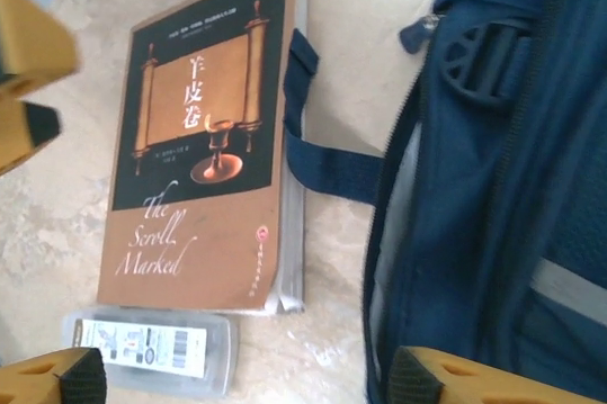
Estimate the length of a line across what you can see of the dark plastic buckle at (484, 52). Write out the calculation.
True span ≈ 3.1 cm
Edges: (472, 100), (493, 22)
Apparent span = √((493 - 472)² + (100 - 22)²) = 81 px
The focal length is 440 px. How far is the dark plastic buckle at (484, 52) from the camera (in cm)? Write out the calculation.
Distance = focal length · true span / apparent span = 440 · 3.1 / 81 = 16.8 cm
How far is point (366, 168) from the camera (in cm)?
21.7
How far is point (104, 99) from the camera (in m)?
0.365
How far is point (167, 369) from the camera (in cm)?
24.8
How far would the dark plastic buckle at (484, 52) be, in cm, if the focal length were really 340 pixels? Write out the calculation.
Distance = focal length · true span / apparent span = 340 · 3.1 / 81 = 13.0 cm
